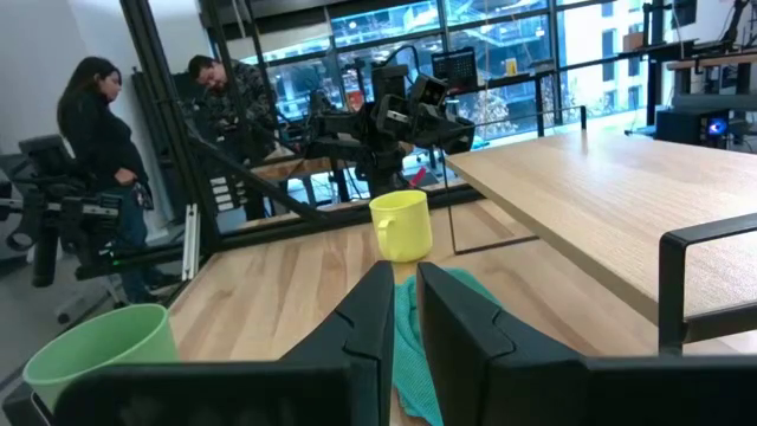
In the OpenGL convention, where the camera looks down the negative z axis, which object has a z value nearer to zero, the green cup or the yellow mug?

The green cup

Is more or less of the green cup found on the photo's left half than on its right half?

More

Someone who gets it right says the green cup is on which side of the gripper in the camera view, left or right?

Left

